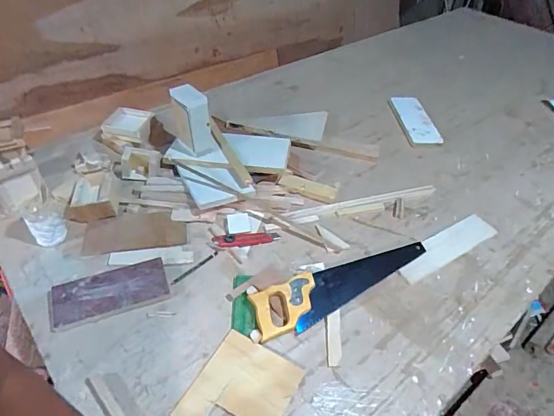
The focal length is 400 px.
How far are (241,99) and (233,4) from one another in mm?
532

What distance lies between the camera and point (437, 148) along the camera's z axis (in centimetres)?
124.6

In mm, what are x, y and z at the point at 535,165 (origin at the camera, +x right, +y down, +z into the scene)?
(767, -125, 1195)

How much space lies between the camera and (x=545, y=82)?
1.586 m

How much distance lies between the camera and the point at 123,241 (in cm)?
94.2

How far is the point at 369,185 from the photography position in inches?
42.44

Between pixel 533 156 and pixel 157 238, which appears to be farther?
pixel 533 156

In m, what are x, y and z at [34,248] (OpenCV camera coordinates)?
(-0.541, 0.091, 0.898)

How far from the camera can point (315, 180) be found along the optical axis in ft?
3.518

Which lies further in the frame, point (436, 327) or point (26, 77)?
point (26, 77)

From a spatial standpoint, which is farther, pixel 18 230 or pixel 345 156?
pixel 345 156

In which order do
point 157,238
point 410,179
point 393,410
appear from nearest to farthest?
1. point 393,410
2. point 157,238
3. point 410,179

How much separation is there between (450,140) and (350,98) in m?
0.437

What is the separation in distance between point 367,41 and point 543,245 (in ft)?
3.621

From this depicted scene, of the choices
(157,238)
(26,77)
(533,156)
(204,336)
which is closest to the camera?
(204,336)

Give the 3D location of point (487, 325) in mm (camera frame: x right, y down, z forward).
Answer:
(413, 230, 788)

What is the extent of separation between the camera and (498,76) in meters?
1.615

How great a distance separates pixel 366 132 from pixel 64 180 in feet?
2.862

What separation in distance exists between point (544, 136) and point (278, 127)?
0.878 m

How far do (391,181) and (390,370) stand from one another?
0.532 metres

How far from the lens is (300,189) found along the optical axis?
1038 mm

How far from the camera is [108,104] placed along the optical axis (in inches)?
61.26

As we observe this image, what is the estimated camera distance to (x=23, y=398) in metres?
0.383
